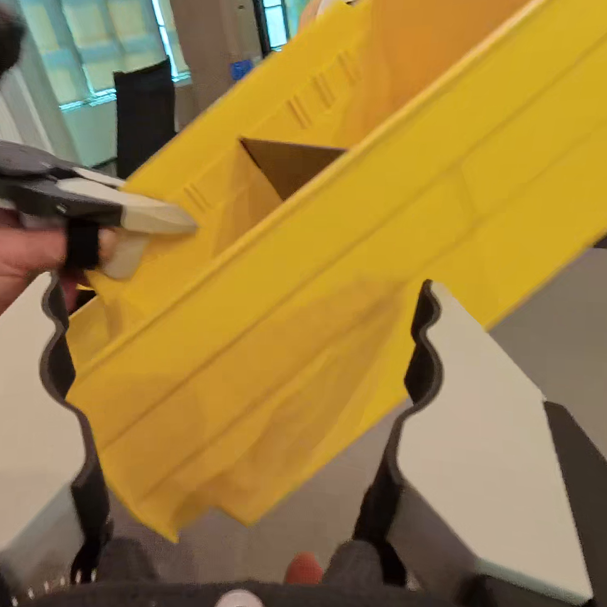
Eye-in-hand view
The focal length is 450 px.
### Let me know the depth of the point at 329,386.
16.5 centimetres

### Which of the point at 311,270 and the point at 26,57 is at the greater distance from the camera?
the point at 26,57

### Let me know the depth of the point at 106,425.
13.2 centimetres

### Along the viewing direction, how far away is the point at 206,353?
13.7 centimetres

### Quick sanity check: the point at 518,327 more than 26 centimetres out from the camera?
yes

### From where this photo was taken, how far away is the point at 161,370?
13.2 centimetres

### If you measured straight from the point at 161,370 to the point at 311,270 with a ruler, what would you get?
5.6 centimetres

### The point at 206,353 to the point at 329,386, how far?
5.0 centimetres

